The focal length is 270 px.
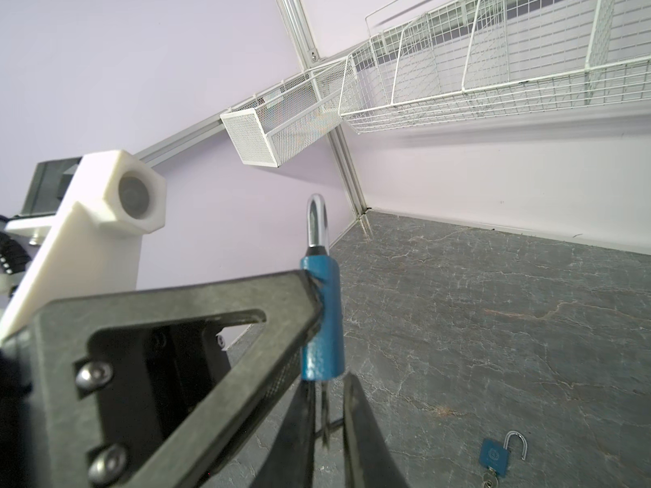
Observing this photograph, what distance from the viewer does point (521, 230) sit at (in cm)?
53.9

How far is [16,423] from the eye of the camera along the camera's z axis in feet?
0.238

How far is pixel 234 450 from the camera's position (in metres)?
0.092

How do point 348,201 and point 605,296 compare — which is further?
point 348,201

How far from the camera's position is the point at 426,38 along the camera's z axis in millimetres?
459

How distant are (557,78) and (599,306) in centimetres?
30.4

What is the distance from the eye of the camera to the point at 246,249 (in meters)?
0.658

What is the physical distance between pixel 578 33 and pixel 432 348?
1.478 ft

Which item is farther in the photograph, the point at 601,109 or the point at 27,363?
the point at 601,109

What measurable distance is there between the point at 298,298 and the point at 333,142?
744 mm

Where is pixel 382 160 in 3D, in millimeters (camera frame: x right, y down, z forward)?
(153, -208, 721)

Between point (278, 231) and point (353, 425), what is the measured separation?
25.65 inches

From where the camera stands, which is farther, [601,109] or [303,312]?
[601,109]

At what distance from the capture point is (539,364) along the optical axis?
0.362 m

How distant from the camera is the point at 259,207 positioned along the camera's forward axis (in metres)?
0.662

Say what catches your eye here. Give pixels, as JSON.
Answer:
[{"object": "key", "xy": [324, 423]}]

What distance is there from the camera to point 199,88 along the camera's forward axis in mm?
532

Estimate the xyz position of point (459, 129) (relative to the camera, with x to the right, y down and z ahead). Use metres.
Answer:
(0.269, -0.216, 0.540)
